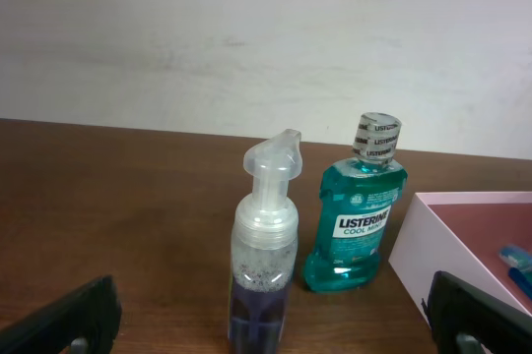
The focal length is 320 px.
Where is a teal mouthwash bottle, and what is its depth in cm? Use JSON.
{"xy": [365, 178], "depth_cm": 24.6}
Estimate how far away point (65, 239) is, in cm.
34.2
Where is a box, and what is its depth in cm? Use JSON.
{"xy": [460, 225], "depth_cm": 33.0}
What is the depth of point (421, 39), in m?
0.55
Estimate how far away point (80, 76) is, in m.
0.56
